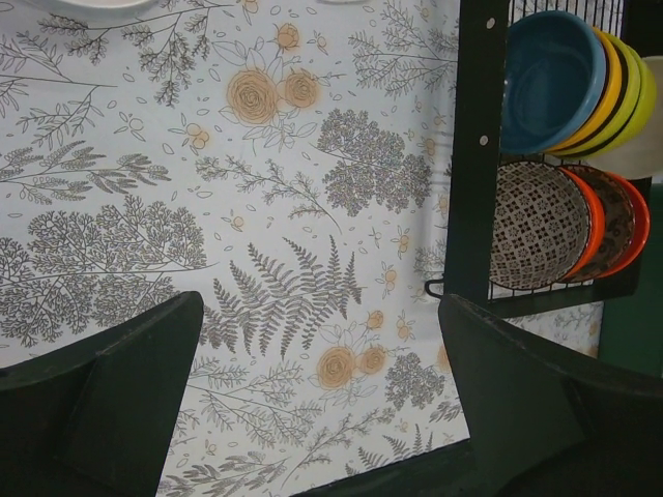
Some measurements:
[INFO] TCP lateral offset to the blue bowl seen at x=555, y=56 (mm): right 204
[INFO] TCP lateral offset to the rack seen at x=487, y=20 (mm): right 135
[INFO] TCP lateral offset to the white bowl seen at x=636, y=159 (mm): right 324
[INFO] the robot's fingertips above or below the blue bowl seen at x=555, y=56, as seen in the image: below
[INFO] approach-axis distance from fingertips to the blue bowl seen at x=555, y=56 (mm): 277
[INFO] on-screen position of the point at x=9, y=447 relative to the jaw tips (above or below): below
